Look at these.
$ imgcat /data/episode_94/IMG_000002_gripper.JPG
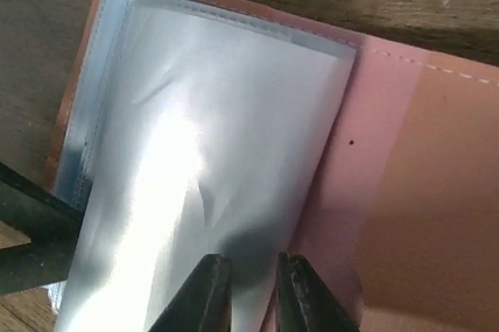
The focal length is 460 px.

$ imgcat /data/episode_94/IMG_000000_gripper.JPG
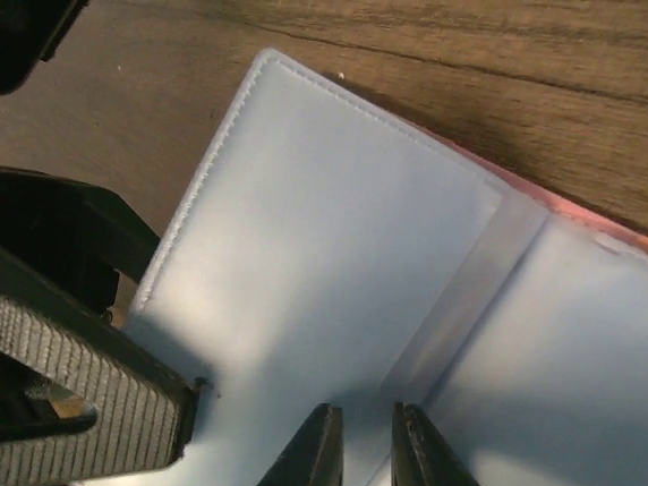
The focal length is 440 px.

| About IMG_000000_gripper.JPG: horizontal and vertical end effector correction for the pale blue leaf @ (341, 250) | 0.5 cm to the left, 3.9 cm up |
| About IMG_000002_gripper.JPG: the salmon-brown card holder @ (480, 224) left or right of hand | right |
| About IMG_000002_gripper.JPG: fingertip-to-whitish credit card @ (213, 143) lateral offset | 0.8 cm to the left |
